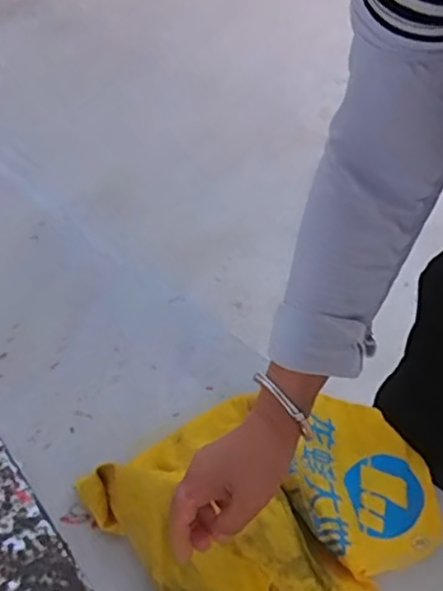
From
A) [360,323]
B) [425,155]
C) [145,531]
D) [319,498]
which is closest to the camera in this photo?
[425,155]

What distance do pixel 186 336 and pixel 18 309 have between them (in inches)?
8.90

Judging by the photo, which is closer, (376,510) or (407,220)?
(407,220)

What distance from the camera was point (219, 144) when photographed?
2.01 m

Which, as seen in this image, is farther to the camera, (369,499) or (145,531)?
(369,499)

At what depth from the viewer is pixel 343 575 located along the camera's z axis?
0.55 m

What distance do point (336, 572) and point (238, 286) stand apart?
3.284 feet

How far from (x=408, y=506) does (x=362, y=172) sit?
1.266 feet

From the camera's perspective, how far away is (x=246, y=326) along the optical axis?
1.41 meters

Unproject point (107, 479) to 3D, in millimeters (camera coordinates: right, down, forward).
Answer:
(-106, 172, 579)

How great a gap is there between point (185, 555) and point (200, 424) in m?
0.18

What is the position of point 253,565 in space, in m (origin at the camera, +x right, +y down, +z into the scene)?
(0.028, 0.238, 0.549)

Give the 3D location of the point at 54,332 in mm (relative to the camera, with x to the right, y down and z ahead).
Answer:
(-213, 47, 788)

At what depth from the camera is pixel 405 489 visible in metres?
0.63

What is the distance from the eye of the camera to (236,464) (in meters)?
0.46

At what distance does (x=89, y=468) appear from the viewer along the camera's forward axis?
64.6cm

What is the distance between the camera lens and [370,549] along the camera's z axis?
595mm

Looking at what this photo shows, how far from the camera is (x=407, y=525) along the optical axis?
2.002ft

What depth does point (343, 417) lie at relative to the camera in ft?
2.26

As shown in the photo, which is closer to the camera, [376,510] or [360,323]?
[360,323]

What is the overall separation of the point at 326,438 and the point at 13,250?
524 millimetres

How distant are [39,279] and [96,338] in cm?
15.1

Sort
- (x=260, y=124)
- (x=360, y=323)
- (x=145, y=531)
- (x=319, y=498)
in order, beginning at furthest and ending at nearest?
(x=260, y=124), (x=319, y=498), (x=145, y=531), (x=360, y=323)
